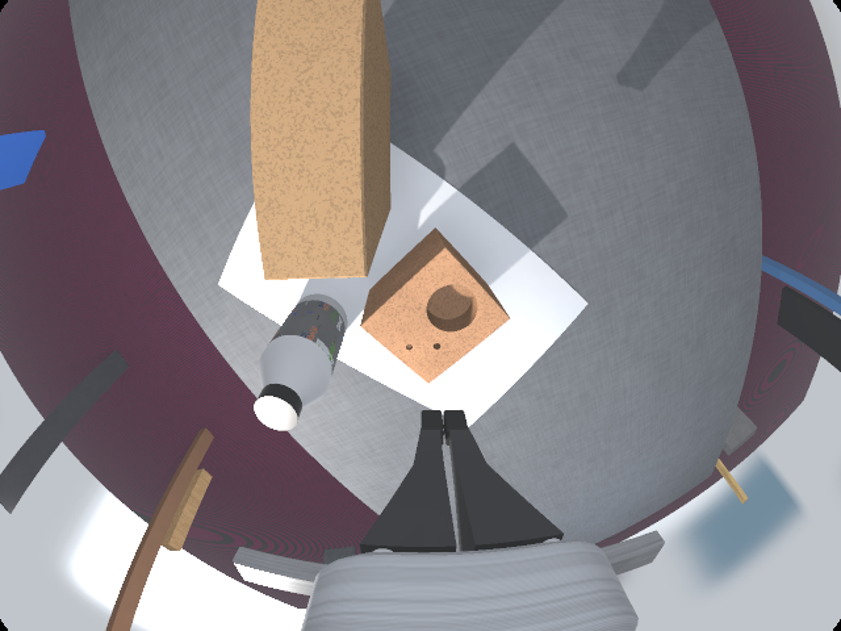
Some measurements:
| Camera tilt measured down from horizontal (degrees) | 64 |
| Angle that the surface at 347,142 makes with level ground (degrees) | 0 |
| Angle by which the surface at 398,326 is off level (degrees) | 0 |
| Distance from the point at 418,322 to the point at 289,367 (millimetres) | 95 |
